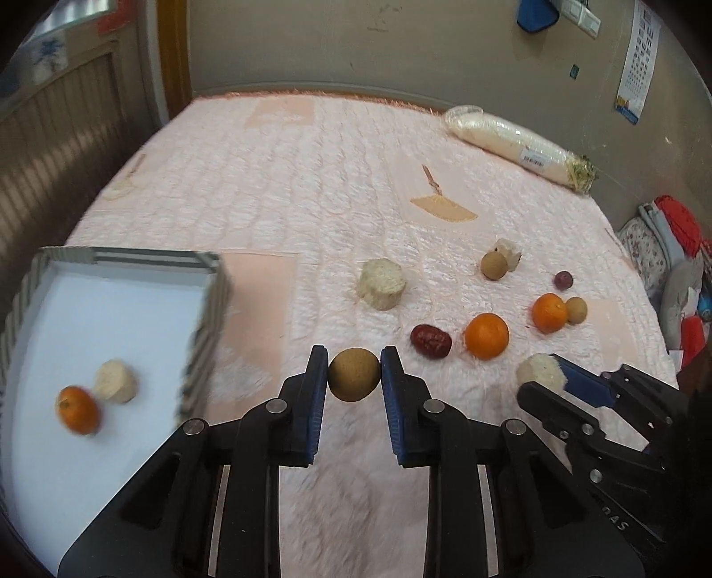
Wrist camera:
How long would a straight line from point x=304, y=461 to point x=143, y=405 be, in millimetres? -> Approximately 131 mm.
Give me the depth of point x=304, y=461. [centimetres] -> It's about 6.7 cm away.
